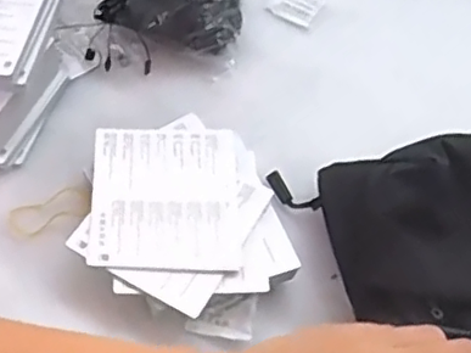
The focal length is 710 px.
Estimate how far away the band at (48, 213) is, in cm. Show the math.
Edge pixels: (8, 227), (90, 194)
True size ~ 5.8 cm
Size in pixels = sqrt((90 - 8)**2 + (227 - 194)**2) = 88 px
Distance = focal length * true size / size in pixels = 710 * 5.8 / 88 = 46.8 cm
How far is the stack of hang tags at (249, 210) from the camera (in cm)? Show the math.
Edge pixels: (161, 129), (289, 240)
True size ~ 10.6 cm
Size in pixels = sqrt((289 - 161)**2 + (240 - 129)**2) = 169 px
Distance = focal length * true size / size in pixels = 710 * 10.6 / 169 = 44.5 cm
